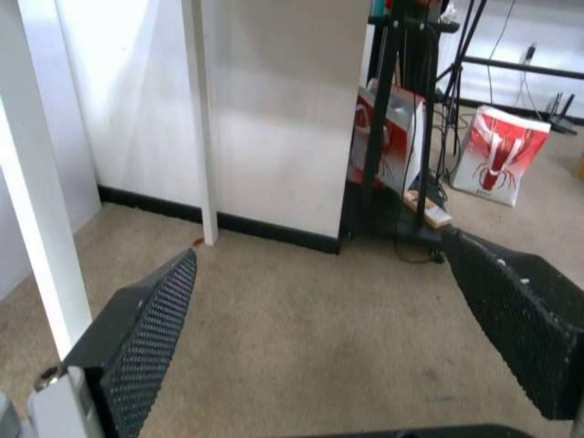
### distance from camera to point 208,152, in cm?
around 89.0 centimetres

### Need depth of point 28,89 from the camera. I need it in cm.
around 36.0 centimetres

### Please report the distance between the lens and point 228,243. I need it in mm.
around 1031 millimetres

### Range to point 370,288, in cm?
around 95.1 centimetres

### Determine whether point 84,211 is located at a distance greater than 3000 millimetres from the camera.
no

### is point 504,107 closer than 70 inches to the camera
no

